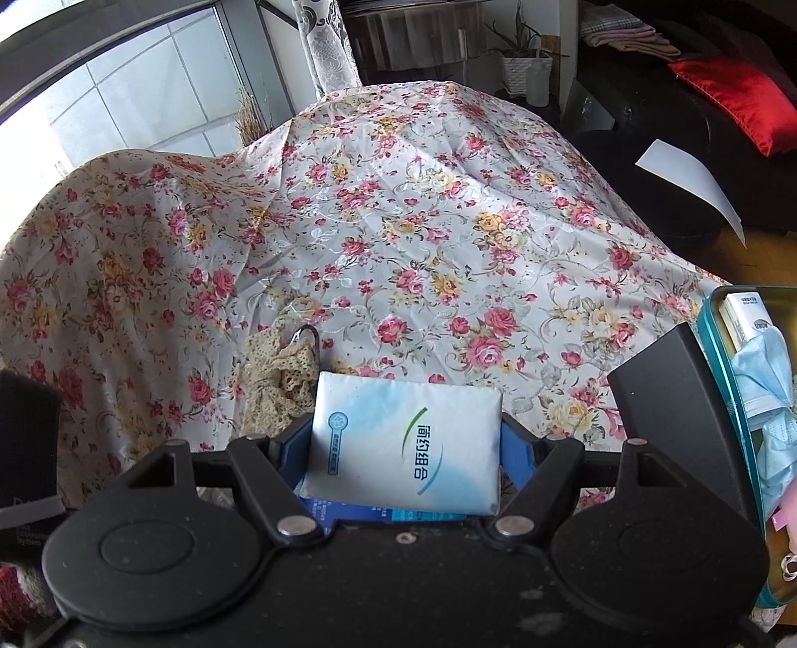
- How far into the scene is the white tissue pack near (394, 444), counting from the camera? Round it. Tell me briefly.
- The range from the camera to the white tissue pack near (394, 444) is 12 centimetres.
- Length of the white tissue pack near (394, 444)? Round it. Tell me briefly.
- Measured end to end, the white tissue pack near (394, 444) is approximately 6 centimetres.
